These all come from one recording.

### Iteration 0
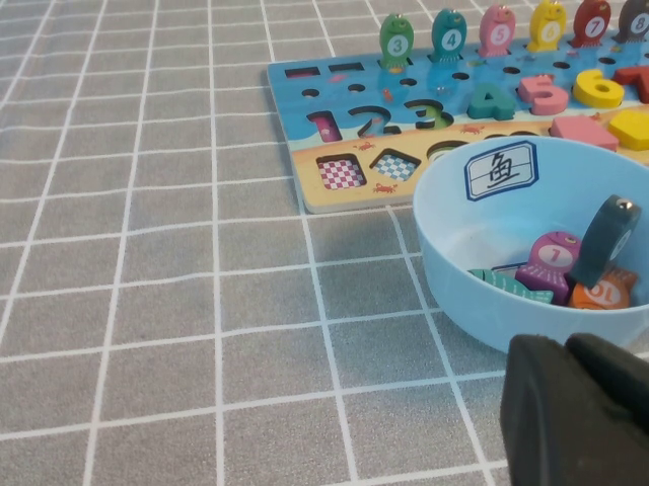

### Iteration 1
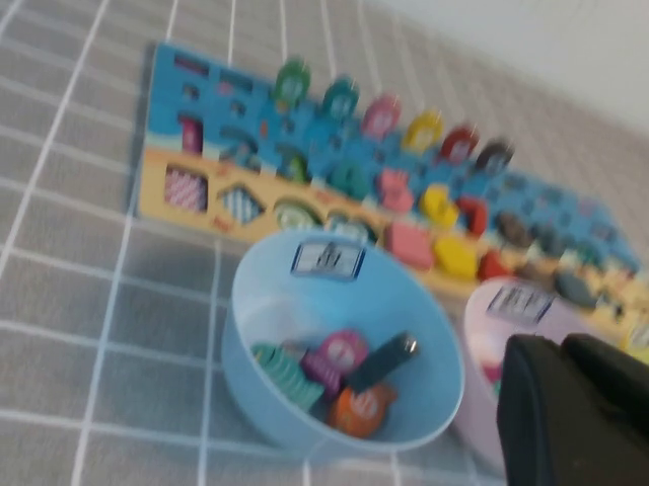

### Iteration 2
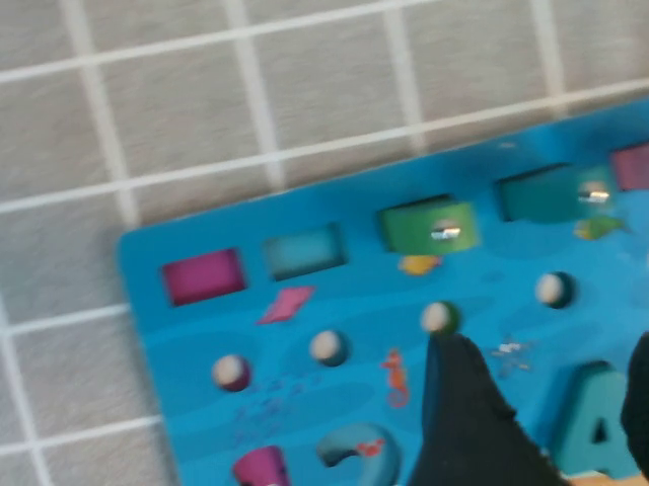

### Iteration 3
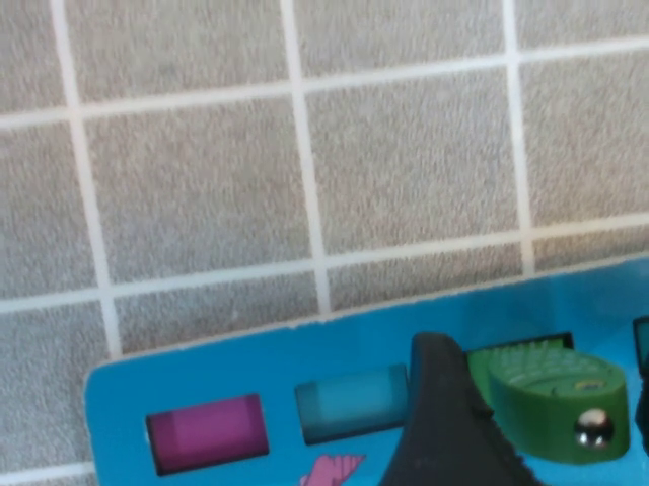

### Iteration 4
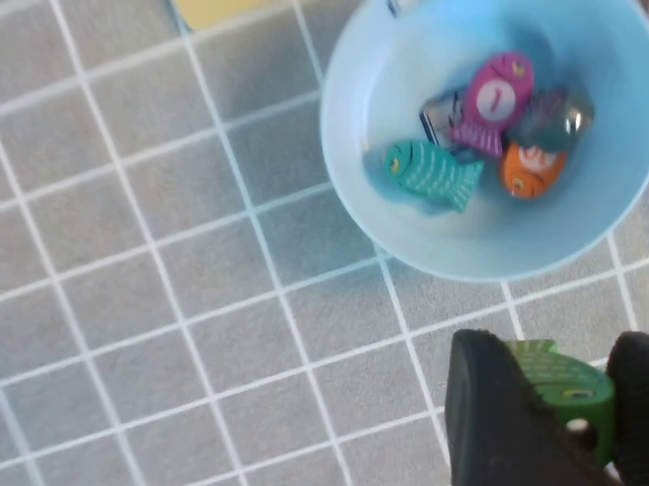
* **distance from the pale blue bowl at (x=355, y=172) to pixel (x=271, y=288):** 66 millimetres
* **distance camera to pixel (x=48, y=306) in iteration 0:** 284 millimetres
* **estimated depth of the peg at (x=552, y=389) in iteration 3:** 108 millimetres
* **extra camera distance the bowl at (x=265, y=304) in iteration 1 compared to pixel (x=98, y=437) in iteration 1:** 77 millimetres
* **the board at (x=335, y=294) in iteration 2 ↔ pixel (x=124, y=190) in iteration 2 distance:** 74 millimetres
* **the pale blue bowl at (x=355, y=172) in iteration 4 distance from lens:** 244 millimetres
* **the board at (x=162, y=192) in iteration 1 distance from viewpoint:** 333 millimetres
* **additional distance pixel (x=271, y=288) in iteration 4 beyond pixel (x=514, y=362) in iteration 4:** 175 millimetres
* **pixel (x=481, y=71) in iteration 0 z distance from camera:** 446 millimetres
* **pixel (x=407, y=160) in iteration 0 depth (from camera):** 364 millimetres
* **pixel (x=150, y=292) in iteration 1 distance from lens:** 293 millimetres
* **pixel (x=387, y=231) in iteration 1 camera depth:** 403 millimetres
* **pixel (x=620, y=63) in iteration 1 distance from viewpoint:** 786 millimetres
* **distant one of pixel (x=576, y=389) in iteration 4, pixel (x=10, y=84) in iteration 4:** pixel (x=10, y=84) in iteration 4
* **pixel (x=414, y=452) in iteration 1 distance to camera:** 307 millimetres
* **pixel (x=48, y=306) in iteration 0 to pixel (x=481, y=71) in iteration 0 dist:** 327 millimetres
